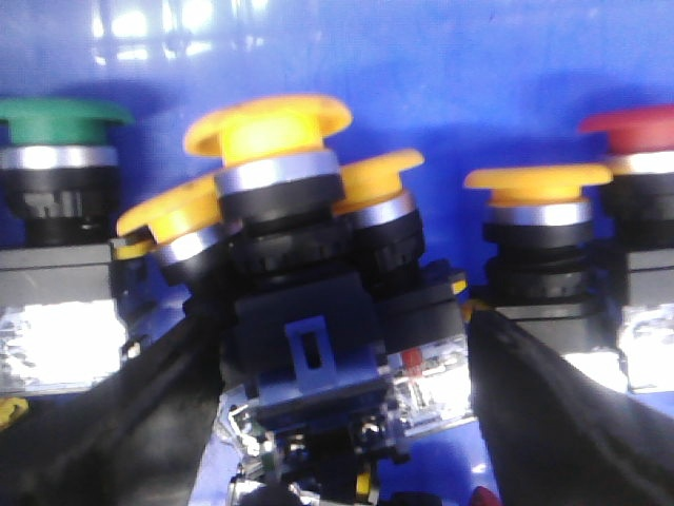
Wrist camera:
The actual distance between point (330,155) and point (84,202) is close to 2.7 inches.
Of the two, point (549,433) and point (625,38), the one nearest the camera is point (549,433).
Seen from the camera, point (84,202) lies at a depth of 5.3 inches.
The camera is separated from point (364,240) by 5.4 inches.
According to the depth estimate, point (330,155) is 4.5 inches from the camera.
